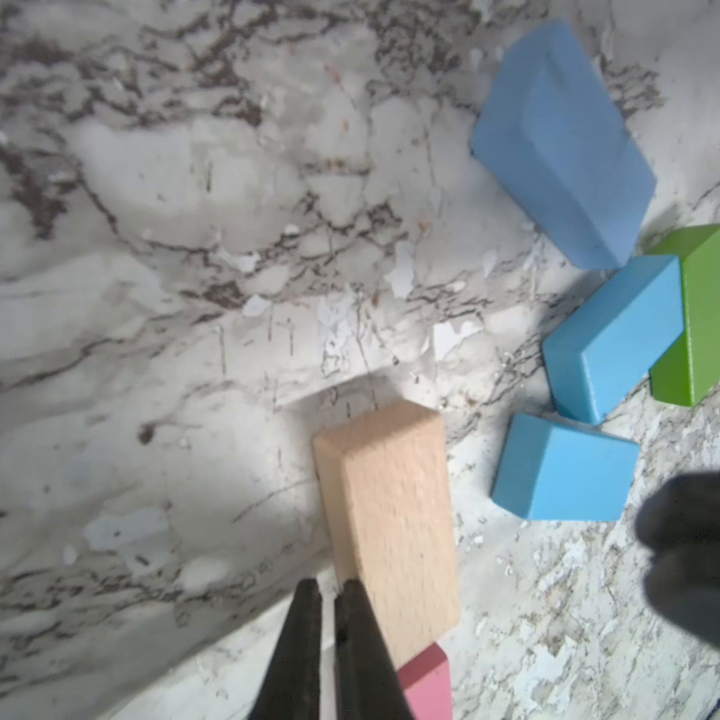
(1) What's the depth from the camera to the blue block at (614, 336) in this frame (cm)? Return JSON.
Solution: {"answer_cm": 12.8}
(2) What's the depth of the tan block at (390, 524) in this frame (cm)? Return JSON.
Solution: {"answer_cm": 9.1}
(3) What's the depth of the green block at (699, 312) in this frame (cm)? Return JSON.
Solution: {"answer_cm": 15.2}
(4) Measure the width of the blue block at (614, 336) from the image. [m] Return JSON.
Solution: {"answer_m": 0.032}
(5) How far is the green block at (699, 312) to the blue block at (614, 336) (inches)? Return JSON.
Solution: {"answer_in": 2.2}
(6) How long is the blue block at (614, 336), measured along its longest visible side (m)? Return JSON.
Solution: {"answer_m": 0.062}
